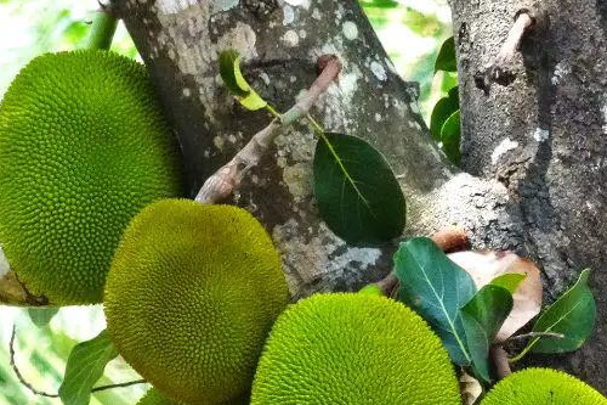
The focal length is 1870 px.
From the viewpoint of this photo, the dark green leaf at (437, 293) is 2.06 m away.
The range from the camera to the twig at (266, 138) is 2.11 m.
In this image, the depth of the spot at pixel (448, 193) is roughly 2.20 m.
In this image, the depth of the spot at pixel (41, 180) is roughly 2.18 m.
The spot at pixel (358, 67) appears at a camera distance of 2.24 m.
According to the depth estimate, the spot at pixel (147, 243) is 2.04 m from the camera.
